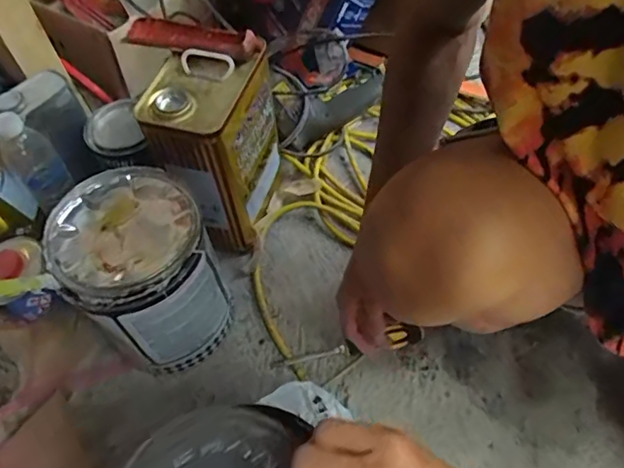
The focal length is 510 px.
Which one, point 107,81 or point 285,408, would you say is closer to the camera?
point 285,408

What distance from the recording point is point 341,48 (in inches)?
31.47

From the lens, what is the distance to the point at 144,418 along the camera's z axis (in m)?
0.613

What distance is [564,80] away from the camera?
269 millimetres

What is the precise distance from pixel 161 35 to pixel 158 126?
5.28 inches

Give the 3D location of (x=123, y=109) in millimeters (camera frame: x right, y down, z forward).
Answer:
(-267, -177, 725)

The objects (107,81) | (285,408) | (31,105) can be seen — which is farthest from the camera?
(107,81)

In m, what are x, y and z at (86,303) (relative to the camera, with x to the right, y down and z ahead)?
(-0.217, 0.067, 0.493)

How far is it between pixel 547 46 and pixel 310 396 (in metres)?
0.325

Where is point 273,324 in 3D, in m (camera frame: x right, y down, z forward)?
(-0.051, 0.121, 0.684)

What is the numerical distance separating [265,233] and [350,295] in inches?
8.61

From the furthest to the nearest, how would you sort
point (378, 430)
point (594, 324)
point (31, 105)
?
point (31, 105), point (594, 324), point (378, 430)

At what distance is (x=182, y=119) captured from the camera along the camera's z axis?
55.8cm

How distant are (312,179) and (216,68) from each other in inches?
9.60

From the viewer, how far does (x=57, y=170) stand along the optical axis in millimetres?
667

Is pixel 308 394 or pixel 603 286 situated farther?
pixel 308 394

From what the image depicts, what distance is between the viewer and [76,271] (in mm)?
494

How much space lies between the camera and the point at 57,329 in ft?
2.296

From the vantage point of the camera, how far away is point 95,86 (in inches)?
33.09

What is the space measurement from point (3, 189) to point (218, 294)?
1.080ft

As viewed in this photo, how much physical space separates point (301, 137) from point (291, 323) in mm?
293

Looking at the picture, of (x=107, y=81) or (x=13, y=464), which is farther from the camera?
(x=107, y=81)

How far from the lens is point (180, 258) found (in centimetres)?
50.0
